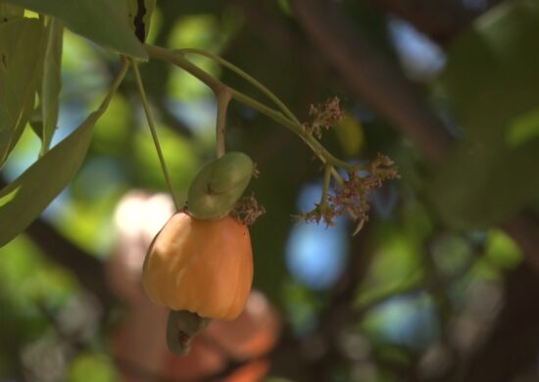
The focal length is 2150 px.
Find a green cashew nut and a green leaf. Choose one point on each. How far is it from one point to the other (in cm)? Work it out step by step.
Green cashew nut: at (220, 185), depth ≈ 94.7 cm
Green leaf: at (51, 81), depth ≈ 101.8 cm
Offset across the image ≈ 9.5 cm
Depth offset = 101.8 − 94.7 = 7.1 cm
Distance = √(offset across the image² + depth offset²) = √(9.5² + 7.1²) = 11.9 cm
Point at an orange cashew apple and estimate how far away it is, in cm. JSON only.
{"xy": [200, 266], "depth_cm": 96.2}
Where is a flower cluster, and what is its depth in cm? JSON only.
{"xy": [353, 194], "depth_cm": 101.3}
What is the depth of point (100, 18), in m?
0.902
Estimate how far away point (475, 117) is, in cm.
121.9
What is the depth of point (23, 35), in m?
0.999
